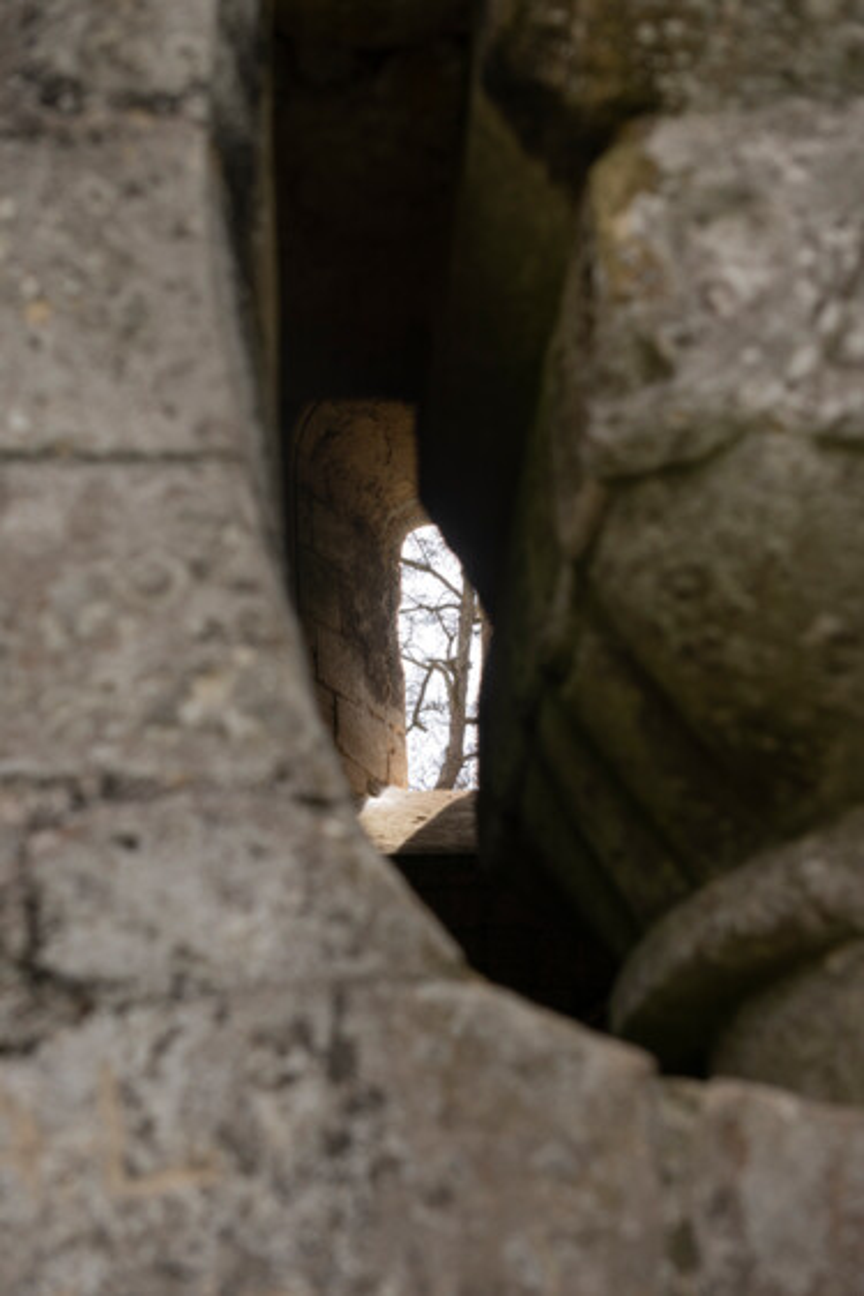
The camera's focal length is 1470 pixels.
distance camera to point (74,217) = 1273 mm.
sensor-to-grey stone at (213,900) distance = 1169 mm.
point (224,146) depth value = 1313 mm.
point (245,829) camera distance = 1178 mm.
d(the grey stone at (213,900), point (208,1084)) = 141 mm.
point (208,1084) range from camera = 1143 mm.
